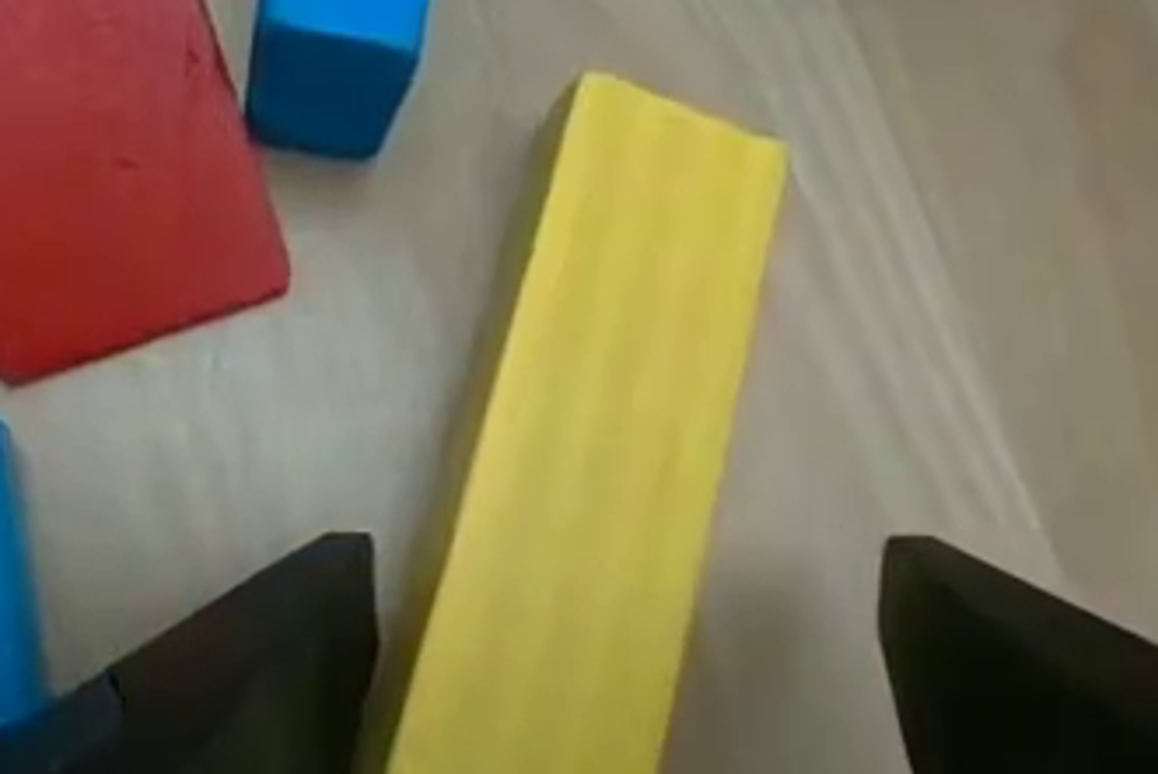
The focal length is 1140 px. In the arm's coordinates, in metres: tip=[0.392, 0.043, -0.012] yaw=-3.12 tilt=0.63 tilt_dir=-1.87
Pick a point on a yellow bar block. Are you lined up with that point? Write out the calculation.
Yellow bar block: at (596, 446)
Going straight down, the gripper lands at: (629, 568)
Offset right in the picture: about -0.007 m
Offset up in the picture: about 0.009 m
Picture right, in the arm's axes = (cos(yaw), sin(yaw)) = (cos(-3.12), sin(-3.12)) = (-1.000, -0.022)
Picture up, in the arm's axes = (-sin(yaw), cos(yaw)) = (0.022, -1.000)
Move = offset right * picture right + offset up * picture up = -0.007 * (-1.000, -0.022) + 0.009 * (0.022, -1.000) = (0.007, -0.009) m
New position = tip + move = (0.392, 0.043) + (0.007, -0.009) = (0.399, 0.034) m
Length of the move = sqrt(0.007^2 + (-0.009)^2) = 0.011 m
Lined up (within 0.02 m)? 0.011 < 0.02, so yes
